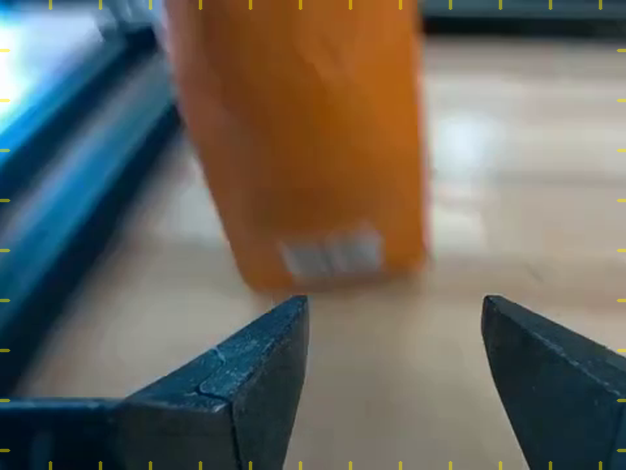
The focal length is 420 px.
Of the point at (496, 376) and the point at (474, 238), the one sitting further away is the point at (474, 238).
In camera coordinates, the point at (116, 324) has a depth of 0.158 m.
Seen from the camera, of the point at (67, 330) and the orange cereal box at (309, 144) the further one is the point at (67, 330).
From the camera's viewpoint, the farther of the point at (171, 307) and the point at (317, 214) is the point at (171, 307).
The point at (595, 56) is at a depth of 0.251 m.
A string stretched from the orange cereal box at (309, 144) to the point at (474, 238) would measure 0.091 m.
